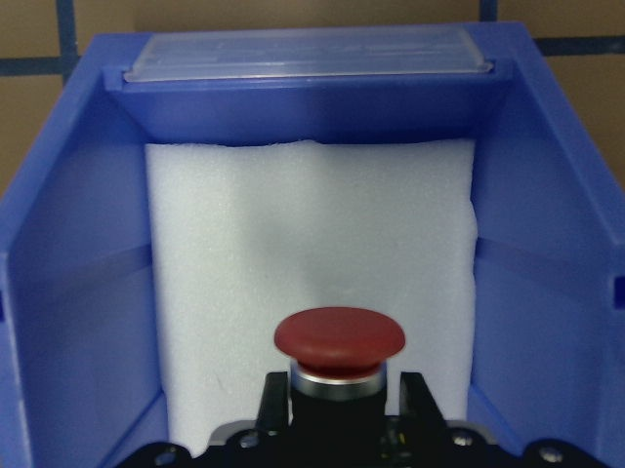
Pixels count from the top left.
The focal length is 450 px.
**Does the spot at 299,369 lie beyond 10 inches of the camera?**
No.

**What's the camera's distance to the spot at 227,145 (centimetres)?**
23.0

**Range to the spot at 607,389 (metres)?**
0.155

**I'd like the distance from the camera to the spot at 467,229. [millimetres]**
230

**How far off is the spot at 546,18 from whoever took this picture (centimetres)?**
24.8

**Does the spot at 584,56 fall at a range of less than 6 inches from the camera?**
No.

